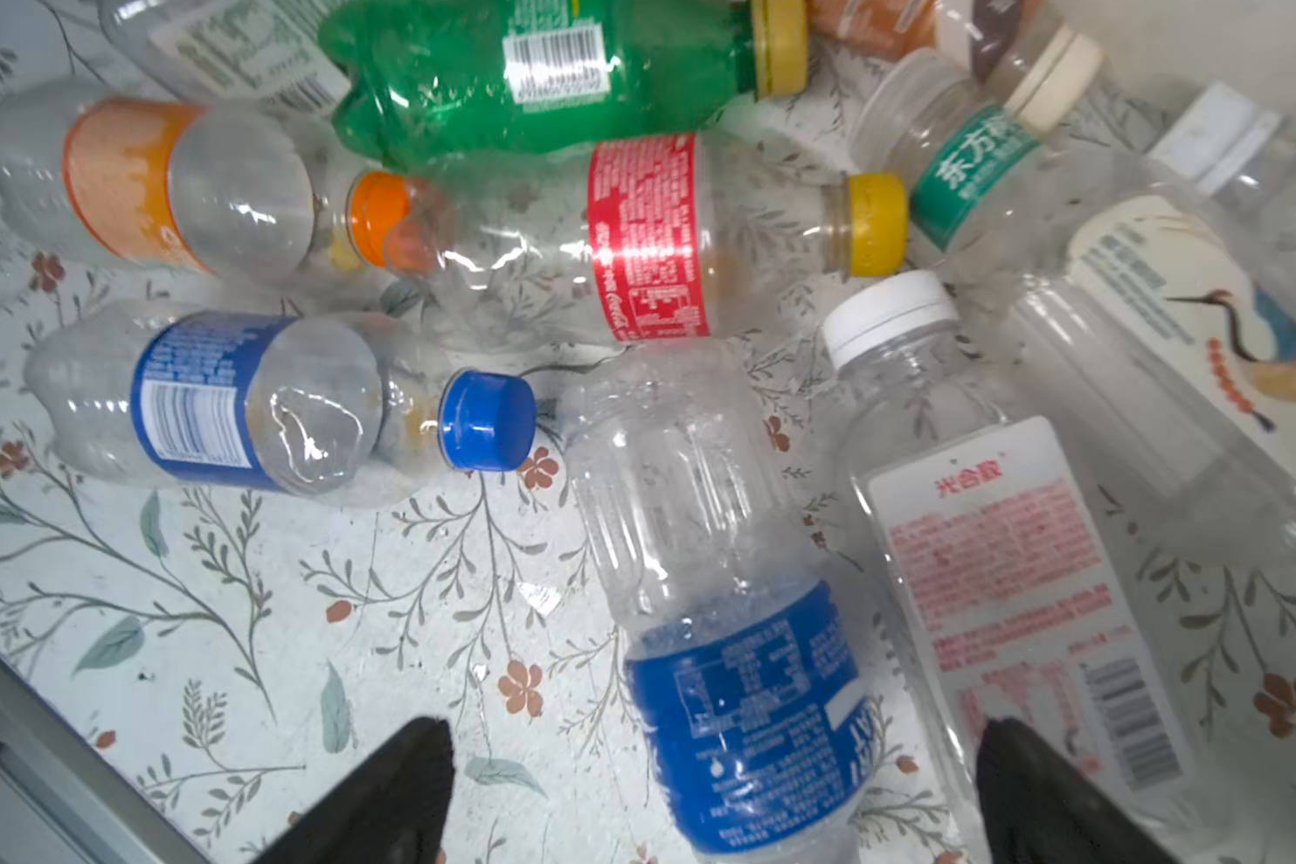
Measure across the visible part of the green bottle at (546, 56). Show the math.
True span ≈ 14.7 cm
Edge pixels: (353, 86), (805, 18)
Span in pixels = √((805 − 353)² + (86 − 18)²) = 457 px
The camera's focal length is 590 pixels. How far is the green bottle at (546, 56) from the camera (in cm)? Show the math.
Depth = focal length × true span ÷ span in pixels = 590 × 14.7 ÷ 457 = 19.0 cm
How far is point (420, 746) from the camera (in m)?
0.086
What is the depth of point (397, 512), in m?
0.226
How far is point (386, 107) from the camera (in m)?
0.191
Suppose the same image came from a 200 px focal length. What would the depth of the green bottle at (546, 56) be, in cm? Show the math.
Depth = focal length × true span ÷ span in pixels = 200 × 14.7 ÷ 457 = 6.4 cm
